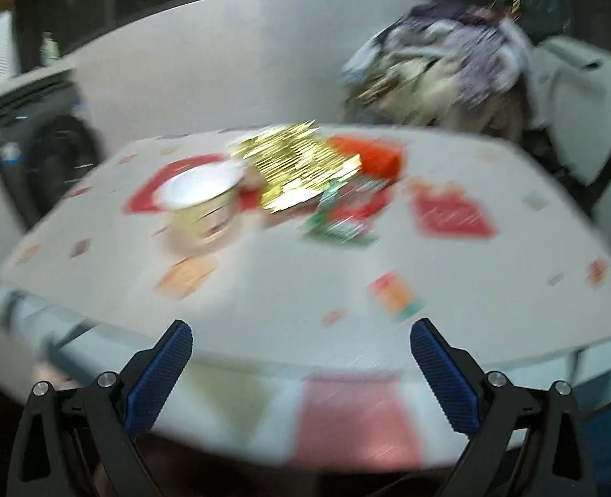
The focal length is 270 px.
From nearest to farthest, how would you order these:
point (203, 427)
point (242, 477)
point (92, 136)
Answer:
1. point (242, 477)
2. point (203, 427)
3. point (92, 136)

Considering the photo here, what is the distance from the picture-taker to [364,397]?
0.150 metres

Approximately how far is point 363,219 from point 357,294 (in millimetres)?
98

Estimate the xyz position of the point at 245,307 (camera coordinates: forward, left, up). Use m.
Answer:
(0.206, 0.046, -0.046)

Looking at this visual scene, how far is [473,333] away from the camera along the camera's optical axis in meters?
0.170

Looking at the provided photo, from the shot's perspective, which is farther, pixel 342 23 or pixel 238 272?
pixel 342 23

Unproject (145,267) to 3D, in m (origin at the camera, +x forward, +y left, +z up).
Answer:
(0.245, 0.164, -0.020)

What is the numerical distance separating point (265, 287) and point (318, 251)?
0.061m

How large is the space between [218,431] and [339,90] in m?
1.275

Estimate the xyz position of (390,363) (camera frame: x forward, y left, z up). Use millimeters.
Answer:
(164, -56, -76)

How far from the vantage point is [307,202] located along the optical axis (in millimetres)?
290

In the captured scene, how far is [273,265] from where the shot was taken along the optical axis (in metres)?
0.238

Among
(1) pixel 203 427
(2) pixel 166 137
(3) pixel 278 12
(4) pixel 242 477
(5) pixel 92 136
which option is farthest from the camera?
(5) pixel 92 136

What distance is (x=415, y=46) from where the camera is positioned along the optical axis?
64.8 centimetres

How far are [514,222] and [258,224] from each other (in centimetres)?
31.1

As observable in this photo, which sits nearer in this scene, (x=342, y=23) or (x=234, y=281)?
(x=234, y=281)

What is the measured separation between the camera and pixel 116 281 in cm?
23.1

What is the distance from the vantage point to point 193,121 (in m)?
1.086

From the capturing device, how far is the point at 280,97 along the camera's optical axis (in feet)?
3.546

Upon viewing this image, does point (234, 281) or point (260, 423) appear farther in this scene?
point (234, 281)

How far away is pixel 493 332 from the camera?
0.167m

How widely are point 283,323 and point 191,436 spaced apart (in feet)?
0.351

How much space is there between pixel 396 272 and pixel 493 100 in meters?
0.764
